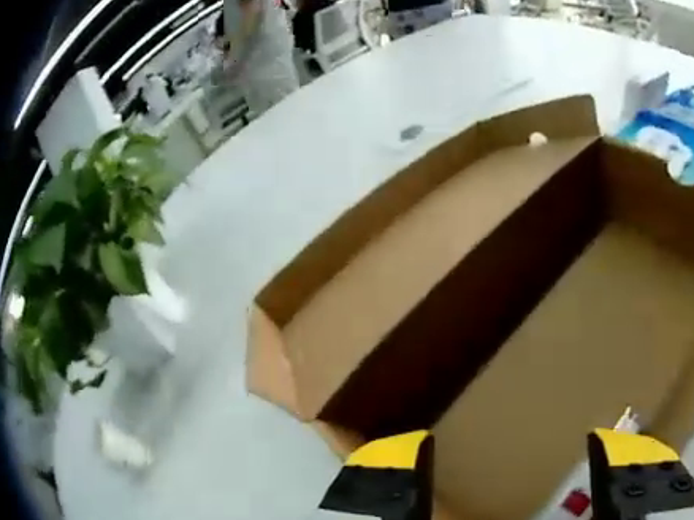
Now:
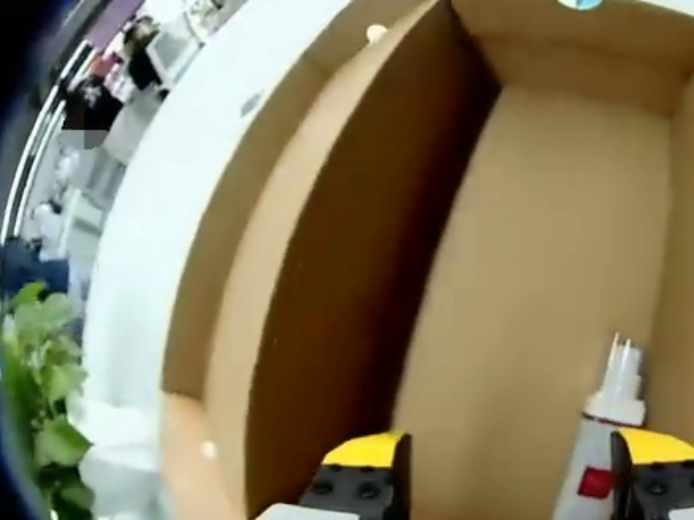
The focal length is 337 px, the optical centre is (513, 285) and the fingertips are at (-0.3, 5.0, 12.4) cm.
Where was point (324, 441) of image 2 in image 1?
[386, 411]
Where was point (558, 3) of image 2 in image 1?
[667, 175]
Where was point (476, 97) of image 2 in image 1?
[589, 221]
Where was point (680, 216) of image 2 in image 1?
out of view
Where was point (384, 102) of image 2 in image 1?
[538, 205]
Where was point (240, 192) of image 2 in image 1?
[380, 211]
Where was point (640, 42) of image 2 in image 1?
out of view
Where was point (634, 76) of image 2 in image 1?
out of view
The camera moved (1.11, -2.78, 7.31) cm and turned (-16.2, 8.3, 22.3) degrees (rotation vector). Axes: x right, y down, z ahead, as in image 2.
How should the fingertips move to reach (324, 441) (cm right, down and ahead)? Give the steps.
In image 1: (386, 411)
Lens distortion: too large to triangulate
Depth by eye ~ 13.1 cm
Right of the camera ~ -9.1 cm
Down from the camera ~ 7.5 cm
From the fingertips = (right, down, depth) - fingertips = (-9.1, 7.5, 13.1) - (-0.3, 5.0, 12.4) = (-8.8, 2.5, 0.7) cm
Between the fingers? no
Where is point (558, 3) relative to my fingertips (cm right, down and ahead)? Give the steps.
In image 1: (667, 175)
Lens distortion: too large to triangulate
Depth by eye ~ 13.3 cm
Right of the camera ~ 2.4 cm
Down from the camera ~ -15.2 cm
From the fingertips = (right, down, depth) - fingertips = (2.4, -15.2, 13.3) - (-0.3, 5.0, 12.4) = (2.7, -20.2, 0.9) cm
Between the fingers? no
